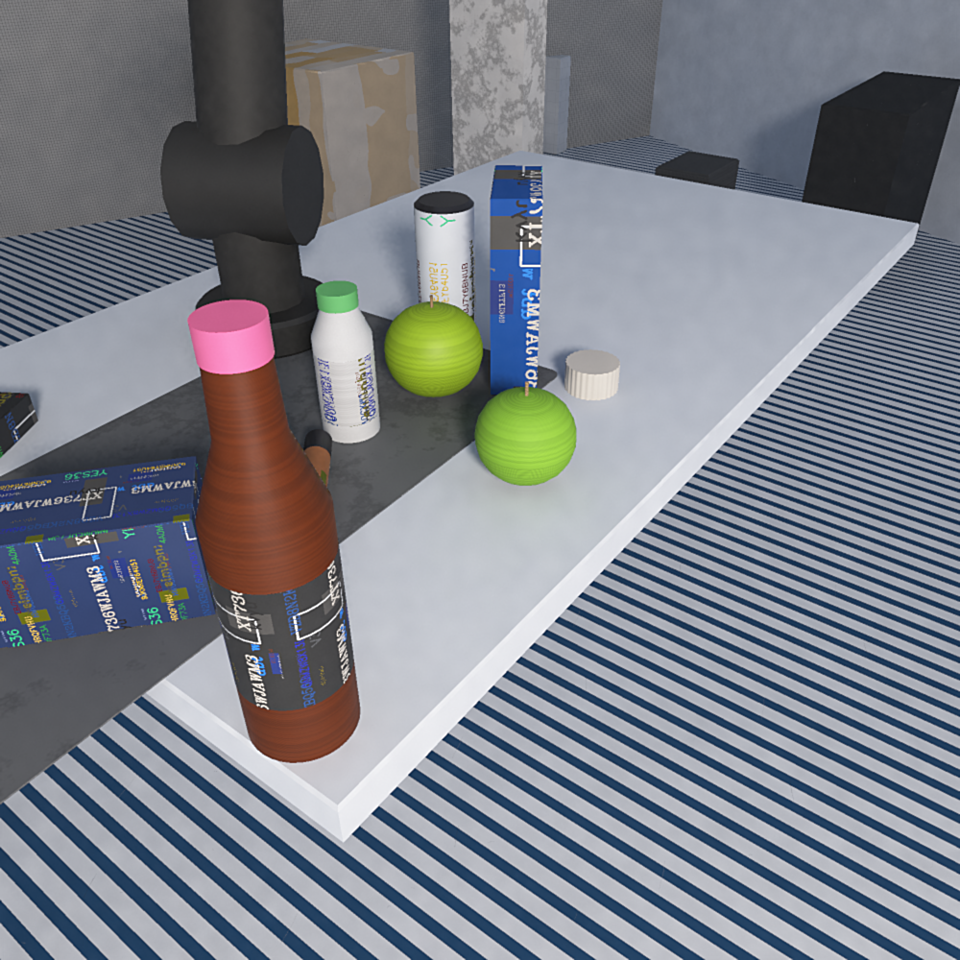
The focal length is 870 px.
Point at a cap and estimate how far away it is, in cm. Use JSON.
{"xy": [591, 374], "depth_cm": 72.3}
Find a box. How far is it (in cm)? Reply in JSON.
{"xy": [515, 275], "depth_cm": 67.9}
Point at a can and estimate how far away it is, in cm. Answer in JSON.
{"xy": [445, 249], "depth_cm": 75.4}
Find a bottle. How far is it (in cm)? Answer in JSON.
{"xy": [345, 365], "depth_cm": 64.4}
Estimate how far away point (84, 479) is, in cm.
51.6
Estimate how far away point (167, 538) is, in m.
0.487
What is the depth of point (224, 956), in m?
0.967
